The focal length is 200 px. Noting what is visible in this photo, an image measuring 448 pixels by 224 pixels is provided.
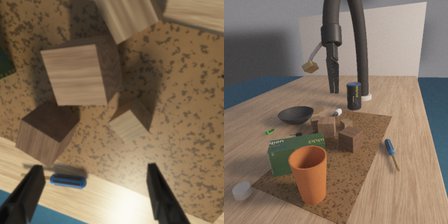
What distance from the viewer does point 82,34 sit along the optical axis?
0.719ft

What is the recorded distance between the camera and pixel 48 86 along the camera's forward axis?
26.9 centimetres

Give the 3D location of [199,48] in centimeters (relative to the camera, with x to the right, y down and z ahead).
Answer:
(8.3, -6.1, 18.9)

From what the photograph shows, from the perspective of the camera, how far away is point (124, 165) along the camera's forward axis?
0.295 meters

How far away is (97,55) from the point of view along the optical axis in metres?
0.167

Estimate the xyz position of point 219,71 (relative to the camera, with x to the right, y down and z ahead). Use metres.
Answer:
(0.105, -0.040, 0.193)

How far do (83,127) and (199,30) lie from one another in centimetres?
18.5

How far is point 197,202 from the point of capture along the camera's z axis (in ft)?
0.934

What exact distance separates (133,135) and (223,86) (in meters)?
0.105

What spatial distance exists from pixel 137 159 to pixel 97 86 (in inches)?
5.64

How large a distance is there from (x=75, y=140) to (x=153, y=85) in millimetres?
147

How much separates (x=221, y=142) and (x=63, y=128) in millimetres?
190

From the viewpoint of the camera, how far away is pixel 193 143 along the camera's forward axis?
24.0 centimetres

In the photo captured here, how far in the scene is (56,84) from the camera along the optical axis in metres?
0.195

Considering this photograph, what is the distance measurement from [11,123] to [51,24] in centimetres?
18.5

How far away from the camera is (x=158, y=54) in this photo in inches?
8.03

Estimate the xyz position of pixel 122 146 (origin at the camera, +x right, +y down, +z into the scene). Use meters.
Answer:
(0.015, 0.048, 0.279)

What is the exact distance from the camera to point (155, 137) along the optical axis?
25.4 cm
